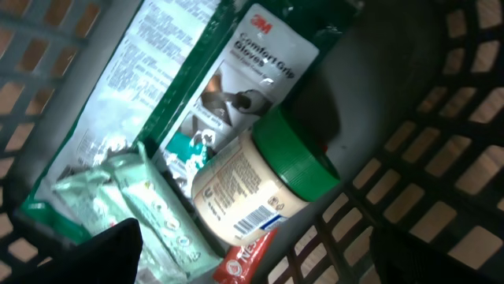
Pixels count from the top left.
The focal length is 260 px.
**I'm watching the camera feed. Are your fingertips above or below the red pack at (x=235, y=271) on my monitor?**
Above.

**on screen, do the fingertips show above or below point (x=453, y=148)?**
Below.

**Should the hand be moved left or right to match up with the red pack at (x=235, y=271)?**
Left.

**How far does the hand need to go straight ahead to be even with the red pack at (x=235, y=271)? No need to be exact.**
3 inches.

